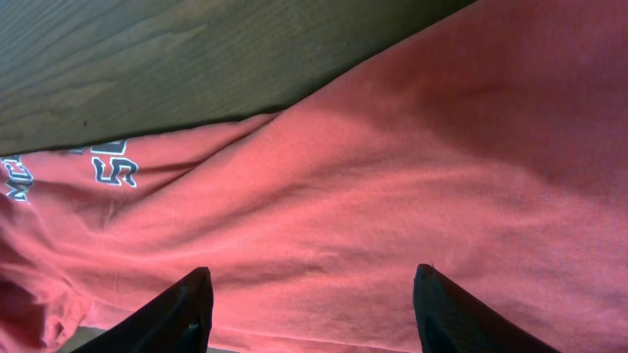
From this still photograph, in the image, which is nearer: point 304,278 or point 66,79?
point 304,278

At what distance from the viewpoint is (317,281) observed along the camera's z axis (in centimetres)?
20.6

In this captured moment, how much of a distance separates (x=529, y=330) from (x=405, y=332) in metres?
0.062

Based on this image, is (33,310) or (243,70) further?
(33,310)

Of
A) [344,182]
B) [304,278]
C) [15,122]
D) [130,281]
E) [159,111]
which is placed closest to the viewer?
[344,182]

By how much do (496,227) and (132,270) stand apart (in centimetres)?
27.9

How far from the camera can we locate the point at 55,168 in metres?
0.302

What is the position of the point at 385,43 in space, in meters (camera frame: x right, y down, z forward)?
(0.039, -0.069, 0.167)

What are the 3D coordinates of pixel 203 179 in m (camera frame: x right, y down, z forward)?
(-0.074, 0.003, 0.220)

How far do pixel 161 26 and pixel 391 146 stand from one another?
7.36 inches

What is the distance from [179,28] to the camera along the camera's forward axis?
0.732ft

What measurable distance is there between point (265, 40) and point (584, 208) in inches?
7.37

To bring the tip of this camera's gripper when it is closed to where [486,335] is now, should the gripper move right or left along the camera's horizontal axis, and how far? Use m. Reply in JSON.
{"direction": "right", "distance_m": 0.032}

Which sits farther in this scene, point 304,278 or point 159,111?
point 159,111

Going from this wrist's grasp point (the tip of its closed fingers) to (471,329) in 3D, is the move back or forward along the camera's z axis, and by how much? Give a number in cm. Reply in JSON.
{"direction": "back", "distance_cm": 3.2}

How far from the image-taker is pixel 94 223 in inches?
10.77

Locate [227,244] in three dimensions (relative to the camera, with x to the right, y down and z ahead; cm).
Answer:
(-5.9, 4.9, 22.4)

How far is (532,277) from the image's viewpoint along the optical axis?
15.3cm

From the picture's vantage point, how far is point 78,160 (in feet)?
0.931

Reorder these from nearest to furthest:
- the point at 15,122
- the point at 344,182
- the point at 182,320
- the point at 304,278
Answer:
the point at 182,320 < the point at 344,182 < the point at 304,278 < the point at 15,122

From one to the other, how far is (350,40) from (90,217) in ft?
0.864

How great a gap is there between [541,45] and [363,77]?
80 millimetres

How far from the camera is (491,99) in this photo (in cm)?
14.9

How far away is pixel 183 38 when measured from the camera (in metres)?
0.223

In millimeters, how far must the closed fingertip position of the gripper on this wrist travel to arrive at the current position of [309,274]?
116

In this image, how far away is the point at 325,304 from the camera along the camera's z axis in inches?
8.11

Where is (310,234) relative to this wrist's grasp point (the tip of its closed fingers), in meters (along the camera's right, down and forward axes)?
(0.000, 0.003, 0.106)
